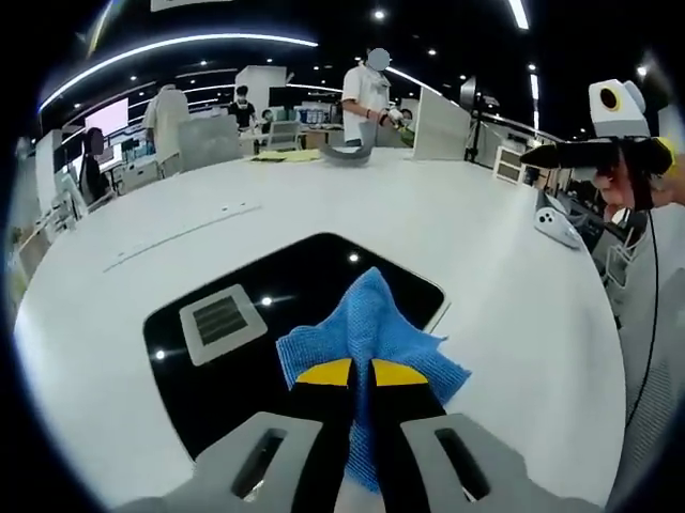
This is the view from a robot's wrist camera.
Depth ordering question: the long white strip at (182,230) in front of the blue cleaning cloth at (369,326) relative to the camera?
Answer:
No.
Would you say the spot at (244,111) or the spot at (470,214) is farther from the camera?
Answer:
The spot at (244,111).
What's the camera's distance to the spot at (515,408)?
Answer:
Around 9.9 centimetres.
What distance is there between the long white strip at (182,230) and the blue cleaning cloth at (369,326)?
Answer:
Around 30.6 centimetres.
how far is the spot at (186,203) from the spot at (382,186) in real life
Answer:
Around 41.9 centimetres.
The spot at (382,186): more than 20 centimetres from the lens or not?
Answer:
Yes.
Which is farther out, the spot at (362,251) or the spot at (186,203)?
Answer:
The spot at (186,203).
